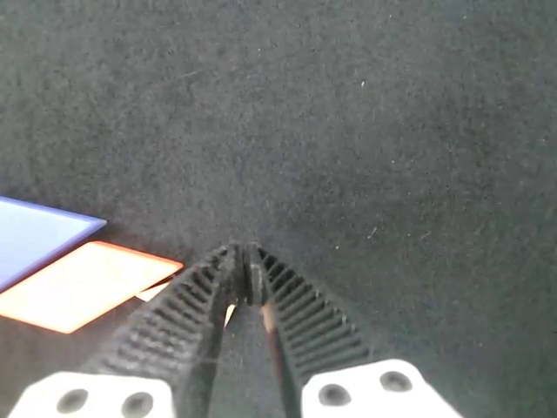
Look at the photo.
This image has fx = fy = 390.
Measured from the camera, the black cloth @ (348,104) is 15cm away.
The distance separating point (133,161) and the black cloth @ (348,104) is roughly 9cm.
Going straight from point (352,120) to point (524,91) covers 6cm.
